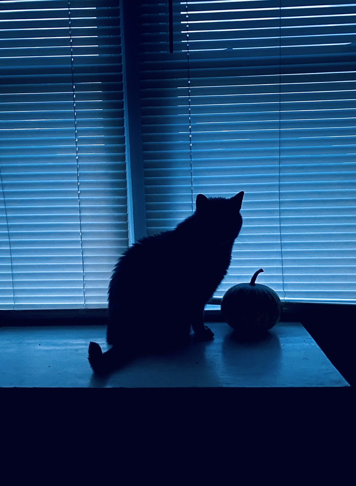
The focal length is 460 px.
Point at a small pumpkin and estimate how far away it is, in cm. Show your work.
Position in the image: (251, 307)
Endpoints: (220, 307), (281, 308)
Size in pixels = sqrt((281 - 220)^2 + (308 - 307)^2) = 61 px
Physical size ≈ 14.0 cm
Depth = focal length * physical size / size in pixels = 460 * 14.0 / 61 = 105.6 cm
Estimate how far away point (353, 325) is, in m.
1.171
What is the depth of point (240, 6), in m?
1.133
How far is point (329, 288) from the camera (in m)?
1.169
